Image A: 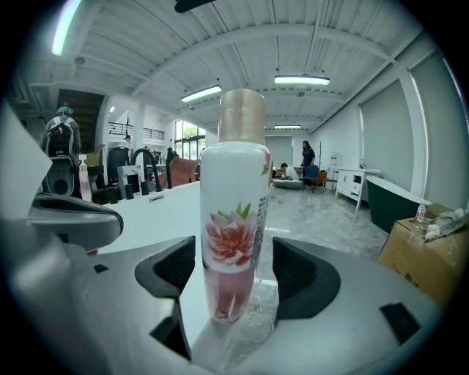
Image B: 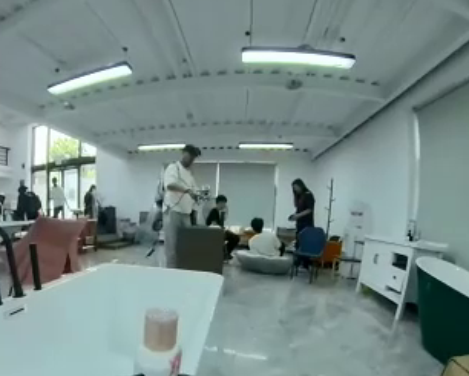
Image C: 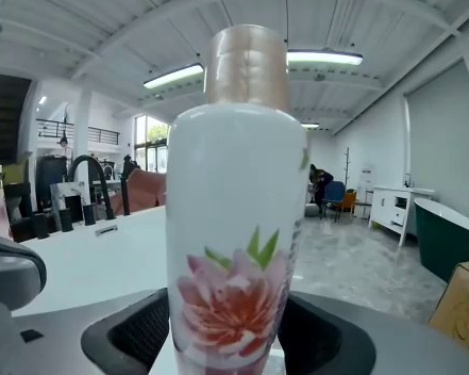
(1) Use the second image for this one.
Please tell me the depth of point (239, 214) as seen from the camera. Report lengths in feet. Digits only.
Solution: 17.2
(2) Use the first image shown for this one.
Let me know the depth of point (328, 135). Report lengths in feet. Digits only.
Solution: 10.5
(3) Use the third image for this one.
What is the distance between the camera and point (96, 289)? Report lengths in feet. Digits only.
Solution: 1.5
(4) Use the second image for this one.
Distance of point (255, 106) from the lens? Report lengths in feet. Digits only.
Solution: 14.8
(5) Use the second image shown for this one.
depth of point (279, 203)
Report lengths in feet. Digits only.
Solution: 17.5
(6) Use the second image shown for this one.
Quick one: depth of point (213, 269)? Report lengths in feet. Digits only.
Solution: 7.6
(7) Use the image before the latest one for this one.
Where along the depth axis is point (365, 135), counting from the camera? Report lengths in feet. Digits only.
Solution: 13.7
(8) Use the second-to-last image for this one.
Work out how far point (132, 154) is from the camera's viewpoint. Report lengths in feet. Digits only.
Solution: 16.5
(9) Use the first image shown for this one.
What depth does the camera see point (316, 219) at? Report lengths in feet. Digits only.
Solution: 4.5
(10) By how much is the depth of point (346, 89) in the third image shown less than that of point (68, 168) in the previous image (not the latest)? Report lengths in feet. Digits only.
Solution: 4.5
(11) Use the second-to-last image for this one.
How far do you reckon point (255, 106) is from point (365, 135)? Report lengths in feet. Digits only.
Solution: 6.4
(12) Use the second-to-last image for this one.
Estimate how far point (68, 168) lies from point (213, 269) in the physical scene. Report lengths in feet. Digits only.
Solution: 14.0
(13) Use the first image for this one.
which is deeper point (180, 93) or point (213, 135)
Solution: point (213, 135)
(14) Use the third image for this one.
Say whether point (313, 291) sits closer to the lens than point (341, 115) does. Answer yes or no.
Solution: yes
